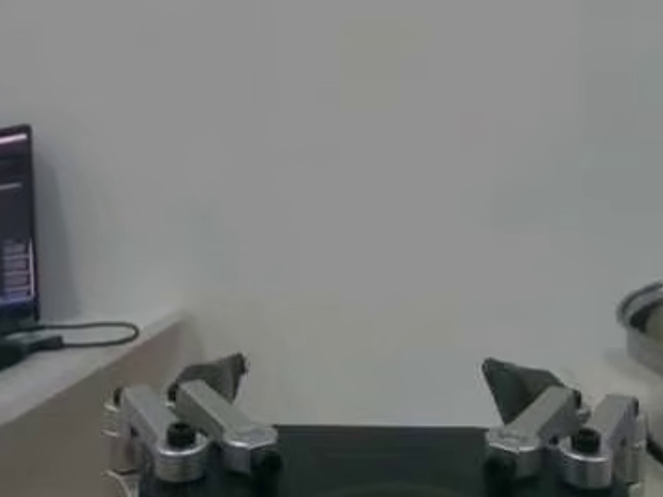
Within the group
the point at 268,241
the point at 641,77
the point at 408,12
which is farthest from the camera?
the point at 268,241

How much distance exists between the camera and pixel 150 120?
2.616 feet

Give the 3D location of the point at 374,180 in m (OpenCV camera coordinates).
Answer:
(0.052, -0.082, 0.735)

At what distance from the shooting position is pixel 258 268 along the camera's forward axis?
77.8 centimetres

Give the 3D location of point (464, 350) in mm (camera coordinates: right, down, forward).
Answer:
(156, 119, 728)

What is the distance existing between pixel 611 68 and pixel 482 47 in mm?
143

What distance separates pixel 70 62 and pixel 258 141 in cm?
29.2

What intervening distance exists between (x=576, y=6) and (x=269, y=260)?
0.464m

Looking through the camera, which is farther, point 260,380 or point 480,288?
point 260,380

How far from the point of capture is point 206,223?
0.790 m

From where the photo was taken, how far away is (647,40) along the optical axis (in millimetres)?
650

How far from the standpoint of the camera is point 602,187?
67.6 cm

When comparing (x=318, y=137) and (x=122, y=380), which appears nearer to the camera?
(x=318, y=137)

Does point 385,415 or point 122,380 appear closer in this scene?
point 385,415

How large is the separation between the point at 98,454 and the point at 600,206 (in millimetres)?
721

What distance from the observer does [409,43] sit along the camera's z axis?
71.1cm

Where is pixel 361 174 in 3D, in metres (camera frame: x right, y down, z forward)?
(0.036, -0.089, 0.738)

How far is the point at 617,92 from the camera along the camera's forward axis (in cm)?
66.3

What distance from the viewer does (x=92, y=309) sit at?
83.9 centimetres

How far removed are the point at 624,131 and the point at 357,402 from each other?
1.451 feet

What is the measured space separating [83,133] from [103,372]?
0.321 metres

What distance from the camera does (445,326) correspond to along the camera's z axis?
73.1 centimetres

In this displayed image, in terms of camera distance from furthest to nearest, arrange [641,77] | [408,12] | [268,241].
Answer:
[268,241] → [408,12] → [641,77]
